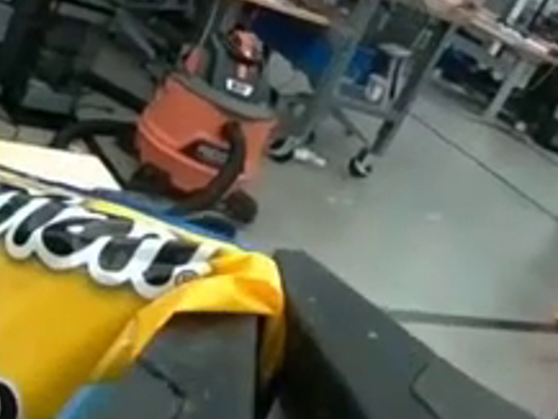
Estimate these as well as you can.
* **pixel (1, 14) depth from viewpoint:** 9 feet
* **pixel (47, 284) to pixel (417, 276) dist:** 11 feet
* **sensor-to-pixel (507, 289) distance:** 12 feet
